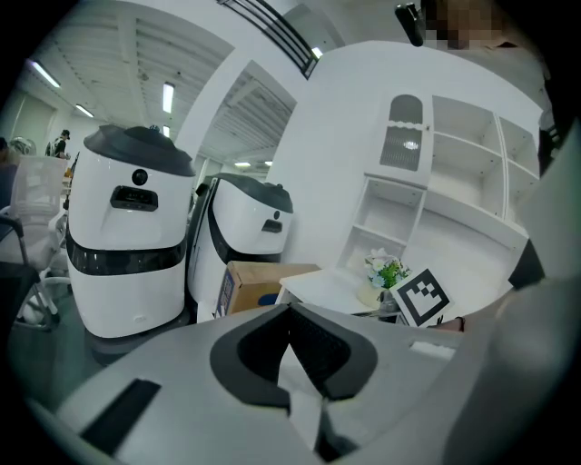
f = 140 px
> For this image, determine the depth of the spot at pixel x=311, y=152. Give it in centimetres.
114.5 centimetres
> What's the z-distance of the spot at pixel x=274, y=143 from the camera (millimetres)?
3159 millimetres
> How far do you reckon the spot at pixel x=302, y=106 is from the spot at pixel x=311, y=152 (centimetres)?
80.5 centimetres
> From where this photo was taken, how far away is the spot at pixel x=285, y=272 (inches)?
25.1 inches
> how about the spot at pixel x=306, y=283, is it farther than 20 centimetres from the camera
yes
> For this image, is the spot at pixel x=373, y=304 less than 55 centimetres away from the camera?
yes
